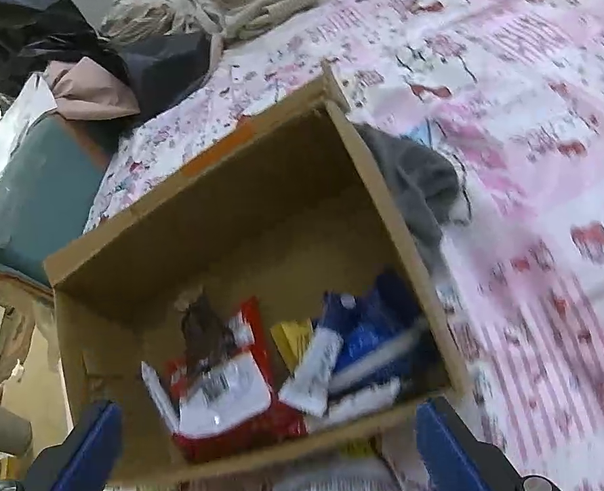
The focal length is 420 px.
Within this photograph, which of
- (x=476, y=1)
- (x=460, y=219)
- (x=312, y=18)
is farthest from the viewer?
(x=312, y=18)

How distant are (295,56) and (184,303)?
50.3 cm

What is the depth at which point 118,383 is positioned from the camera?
340 millimetres

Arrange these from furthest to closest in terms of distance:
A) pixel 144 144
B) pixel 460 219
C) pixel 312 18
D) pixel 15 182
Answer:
pixel 144 144, pixel 312 18, pixel 15 182, pixel 460 219

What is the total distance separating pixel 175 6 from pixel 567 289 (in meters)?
1.237

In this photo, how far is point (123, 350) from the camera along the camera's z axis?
0.366 metres

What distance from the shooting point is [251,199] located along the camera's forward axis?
31.4 cm

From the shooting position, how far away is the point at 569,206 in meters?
0.264

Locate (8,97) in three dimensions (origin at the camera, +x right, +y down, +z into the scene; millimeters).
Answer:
(-846, -466, 956)

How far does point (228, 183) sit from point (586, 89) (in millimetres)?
331

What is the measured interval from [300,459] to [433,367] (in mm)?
105

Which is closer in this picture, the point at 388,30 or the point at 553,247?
the point at 553,247

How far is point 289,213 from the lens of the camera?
346mm

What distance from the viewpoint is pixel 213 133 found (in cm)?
66.2

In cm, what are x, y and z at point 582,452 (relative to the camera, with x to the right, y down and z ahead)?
(17.0, 11.4, 18.3)

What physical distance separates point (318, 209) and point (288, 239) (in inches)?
1.40

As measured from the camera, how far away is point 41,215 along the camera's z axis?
0.662 meters

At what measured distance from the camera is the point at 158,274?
36.3 cm

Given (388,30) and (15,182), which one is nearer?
(388,30)

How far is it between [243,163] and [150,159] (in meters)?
0.552

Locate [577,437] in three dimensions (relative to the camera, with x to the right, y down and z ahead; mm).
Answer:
(169, 108, 190)

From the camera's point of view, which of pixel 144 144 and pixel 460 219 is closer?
pixel 460 219

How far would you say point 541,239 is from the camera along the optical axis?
0.267 metres
